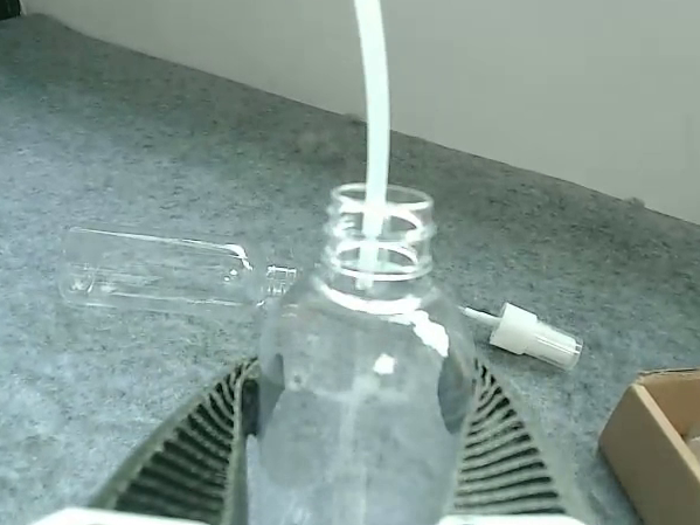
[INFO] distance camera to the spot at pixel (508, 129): 0.43m.
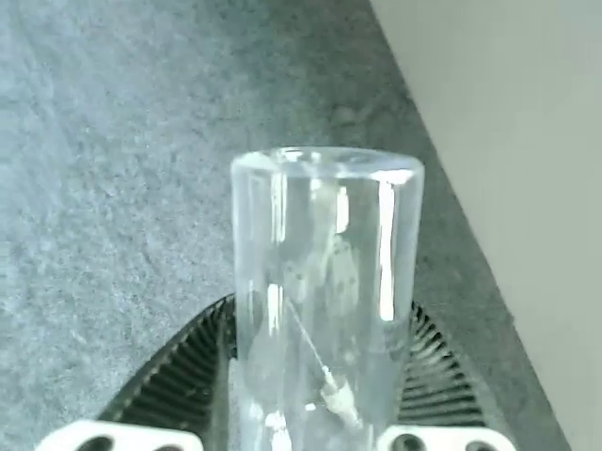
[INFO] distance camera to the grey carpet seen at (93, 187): 0.27m.
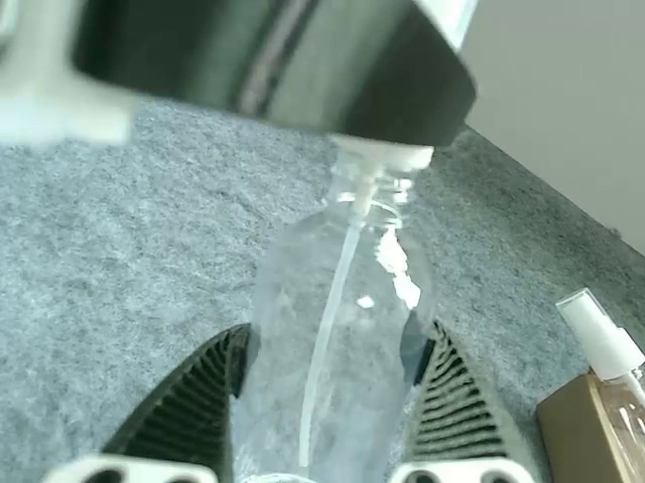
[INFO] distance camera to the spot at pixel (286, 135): 0.35m.
